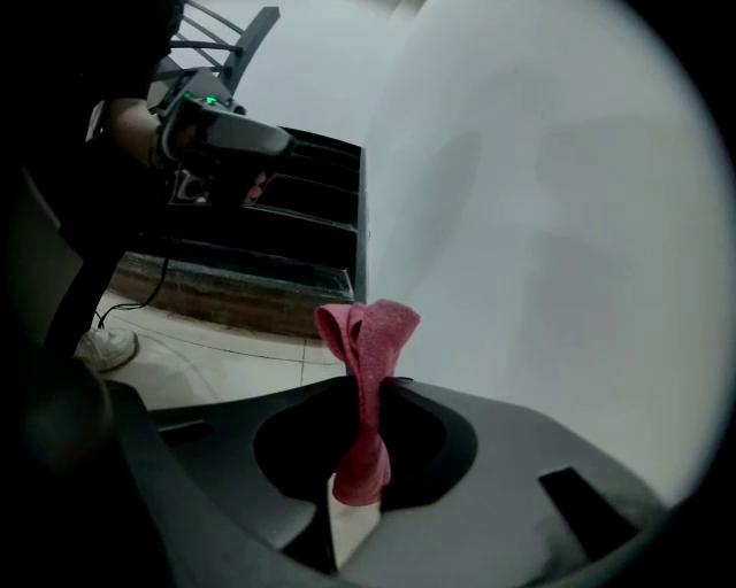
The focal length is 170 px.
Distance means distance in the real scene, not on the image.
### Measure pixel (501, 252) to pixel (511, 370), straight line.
Somewhere around 10.7cm.

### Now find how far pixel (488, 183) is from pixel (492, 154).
Just about 3.9cm.

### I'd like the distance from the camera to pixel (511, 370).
The depth is 11.1cm.

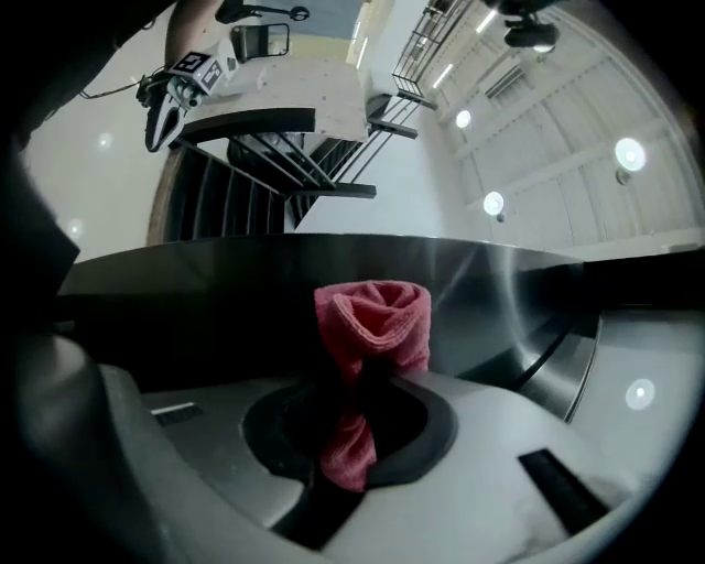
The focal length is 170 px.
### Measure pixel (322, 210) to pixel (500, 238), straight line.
Somewhere around 414.7cm.

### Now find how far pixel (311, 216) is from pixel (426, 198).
Just about 277.7cm.

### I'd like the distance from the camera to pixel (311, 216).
The depth is 307.0cm.

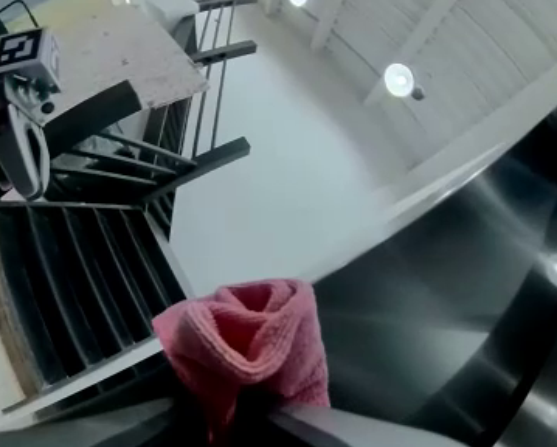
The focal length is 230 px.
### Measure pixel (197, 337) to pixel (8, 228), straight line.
Somewhere around 170.6cm.

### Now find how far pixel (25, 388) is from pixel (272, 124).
Just about 425.6cm.

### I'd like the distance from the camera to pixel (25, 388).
The depth is 50.1cm.

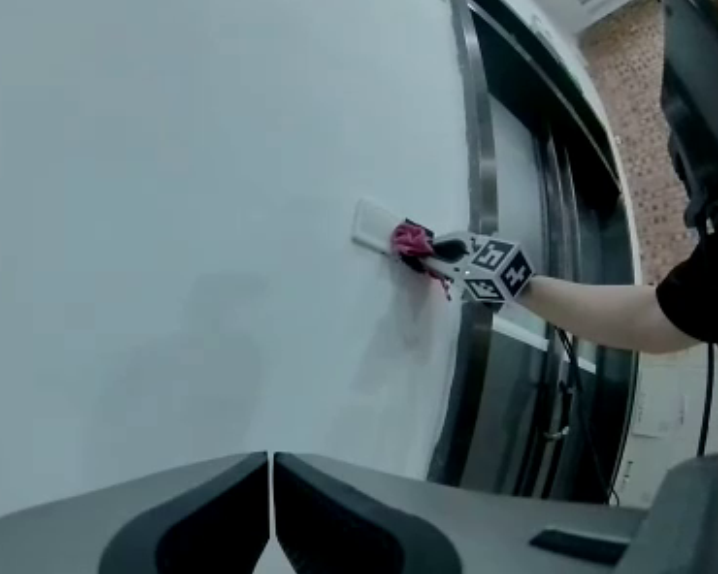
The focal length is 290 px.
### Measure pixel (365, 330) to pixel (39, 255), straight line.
Somewhere around 52.1cm.

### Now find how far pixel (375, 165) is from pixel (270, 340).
Just about 39.2cm.

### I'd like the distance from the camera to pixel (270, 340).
The depth is 41.5cm.

